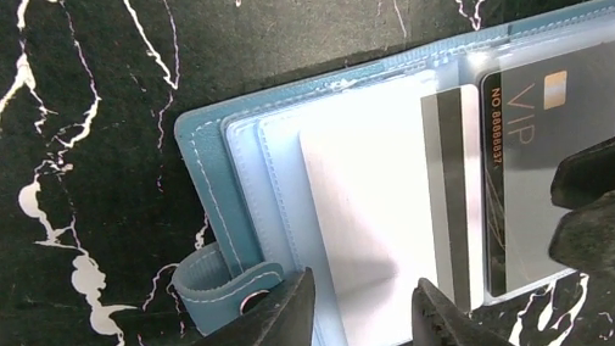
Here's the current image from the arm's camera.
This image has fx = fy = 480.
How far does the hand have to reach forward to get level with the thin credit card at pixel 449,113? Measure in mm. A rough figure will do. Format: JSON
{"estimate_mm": 37}
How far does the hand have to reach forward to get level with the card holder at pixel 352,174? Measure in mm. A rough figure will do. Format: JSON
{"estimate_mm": 20}
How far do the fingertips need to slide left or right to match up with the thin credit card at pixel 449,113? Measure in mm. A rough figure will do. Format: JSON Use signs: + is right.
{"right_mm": 27}
